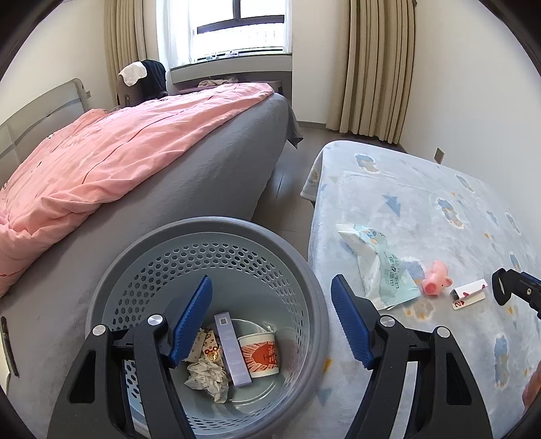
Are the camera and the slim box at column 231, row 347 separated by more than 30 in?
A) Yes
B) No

B)

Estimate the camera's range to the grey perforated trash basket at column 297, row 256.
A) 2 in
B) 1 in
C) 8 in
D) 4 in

C)

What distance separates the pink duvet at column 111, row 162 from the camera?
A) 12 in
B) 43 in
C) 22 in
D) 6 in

A)

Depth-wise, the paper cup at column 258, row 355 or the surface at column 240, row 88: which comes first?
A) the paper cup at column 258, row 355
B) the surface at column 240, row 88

A)

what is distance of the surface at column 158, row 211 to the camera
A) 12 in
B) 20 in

A)

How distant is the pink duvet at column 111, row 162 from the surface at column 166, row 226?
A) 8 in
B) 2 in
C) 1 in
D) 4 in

A)

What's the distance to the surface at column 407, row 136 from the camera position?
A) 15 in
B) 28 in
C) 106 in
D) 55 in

D)

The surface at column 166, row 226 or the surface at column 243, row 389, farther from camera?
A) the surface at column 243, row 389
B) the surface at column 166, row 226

A)

